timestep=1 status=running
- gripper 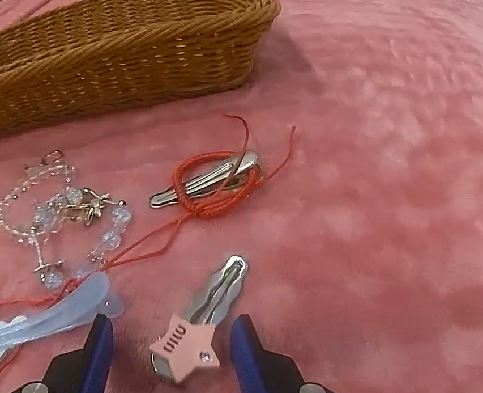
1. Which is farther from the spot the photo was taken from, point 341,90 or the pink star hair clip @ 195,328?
point 341,90
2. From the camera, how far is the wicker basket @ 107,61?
around 188 millimeters
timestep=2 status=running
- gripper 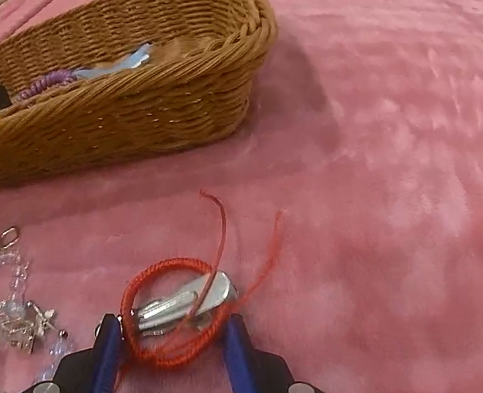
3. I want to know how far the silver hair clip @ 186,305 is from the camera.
around 117 millimeters
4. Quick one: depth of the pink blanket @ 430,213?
around 135 millimeters
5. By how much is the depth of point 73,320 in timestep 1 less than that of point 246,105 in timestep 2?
66 millimeters
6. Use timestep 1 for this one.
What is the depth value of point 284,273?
around 134 millimeters
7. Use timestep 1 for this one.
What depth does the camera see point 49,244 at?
around 149 millimeters
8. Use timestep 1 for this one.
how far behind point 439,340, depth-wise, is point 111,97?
around 110 millimeters
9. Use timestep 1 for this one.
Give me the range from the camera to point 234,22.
around 178 millimeters
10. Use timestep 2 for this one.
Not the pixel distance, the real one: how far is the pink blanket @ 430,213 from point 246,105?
around 104 millimeters
